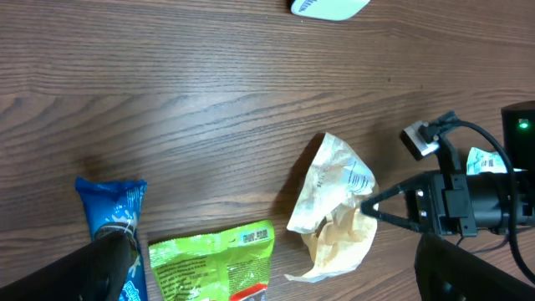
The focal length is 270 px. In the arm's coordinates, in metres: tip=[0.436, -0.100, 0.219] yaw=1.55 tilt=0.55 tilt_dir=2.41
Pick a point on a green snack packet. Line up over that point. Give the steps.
Green snack packet: at (211, 267)
Spot straight below the gripper: (192, 171)
Error right in the picture ≈ 0.017 m
Error up in the picture ≈ -0.106 m
Picture right, in the arm's axes = (cos(yaw), sin(yaw)) = (cos(1.55), sin(1.55)) = (0.021, 1.000)
Picture up, in the arm's axes = (-sin(yaw), cos(yaw)) = (-1.000, 0.021)
Move = error right × picture right + error up × picture up = 0.017 × (0.021, 1.000) + (-0.106) × (-1.000, 0.021) = (0.106, 0.015) m
New position = tip + move = (0.436, -0.100) + (0.106, 0.015) = (0.542, -0.085) m
Distance to move = √(0.106² + 0.015²) = 0.107 m
Already lined up (within 0.02 m)? 0.107 ≥ 0.02, so no
